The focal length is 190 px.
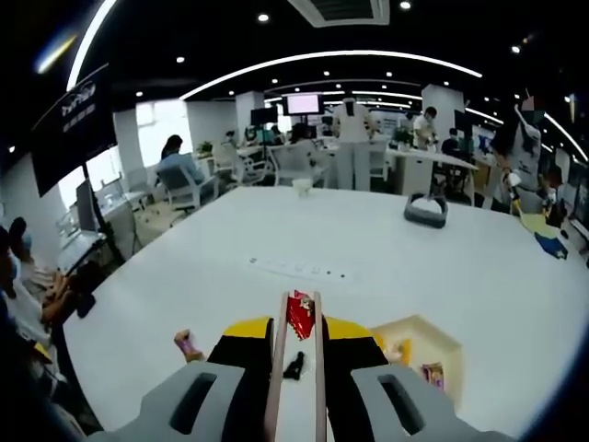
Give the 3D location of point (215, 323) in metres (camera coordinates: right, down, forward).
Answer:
(-0.073, 0.086, 0.151)

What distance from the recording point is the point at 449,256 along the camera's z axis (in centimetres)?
22.7

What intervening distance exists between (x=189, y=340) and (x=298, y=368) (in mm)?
101

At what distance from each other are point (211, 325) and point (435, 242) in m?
0.30

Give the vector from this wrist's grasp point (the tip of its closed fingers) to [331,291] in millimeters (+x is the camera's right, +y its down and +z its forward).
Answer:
(23, 6, 56)

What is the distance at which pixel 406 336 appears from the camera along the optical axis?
6.43 inches

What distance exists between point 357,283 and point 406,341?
3.33 inches

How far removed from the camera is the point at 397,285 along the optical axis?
19.4 cm

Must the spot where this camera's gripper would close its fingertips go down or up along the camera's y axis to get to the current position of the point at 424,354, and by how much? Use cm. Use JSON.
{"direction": "down", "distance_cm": 8.7}

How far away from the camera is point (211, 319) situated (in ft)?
0.50

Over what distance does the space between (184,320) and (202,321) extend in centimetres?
1.8

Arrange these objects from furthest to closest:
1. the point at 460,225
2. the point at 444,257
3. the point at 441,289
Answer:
1. the point at 460,225
2. the point at 444,257
3. the point at 441,289

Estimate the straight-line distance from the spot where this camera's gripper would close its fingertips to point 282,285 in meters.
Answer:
0.06

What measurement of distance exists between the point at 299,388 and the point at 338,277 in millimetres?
116

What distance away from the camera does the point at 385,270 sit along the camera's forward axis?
20.3 cm

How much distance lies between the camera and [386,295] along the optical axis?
0.19 metres

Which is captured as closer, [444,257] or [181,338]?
[181,338]

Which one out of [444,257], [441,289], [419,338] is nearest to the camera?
[419,338]

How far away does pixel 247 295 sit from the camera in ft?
0.56

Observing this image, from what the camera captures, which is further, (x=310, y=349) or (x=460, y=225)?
(x=460, y=225)

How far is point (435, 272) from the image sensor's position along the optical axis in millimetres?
210

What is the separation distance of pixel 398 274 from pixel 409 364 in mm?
107

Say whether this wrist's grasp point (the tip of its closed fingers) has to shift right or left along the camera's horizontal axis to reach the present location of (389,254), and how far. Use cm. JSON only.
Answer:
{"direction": "right", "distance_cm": 10.0}

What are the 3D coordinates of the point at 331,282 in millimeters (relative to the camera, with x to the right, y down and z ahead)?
(35, 53, 189)

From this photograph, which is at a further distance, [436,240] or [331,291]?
[436,240]

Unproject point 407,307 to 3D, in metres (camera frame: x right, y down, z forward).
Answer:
(0.124, 0.088, 0.181)

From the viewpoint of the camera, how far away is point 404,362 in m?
0.14
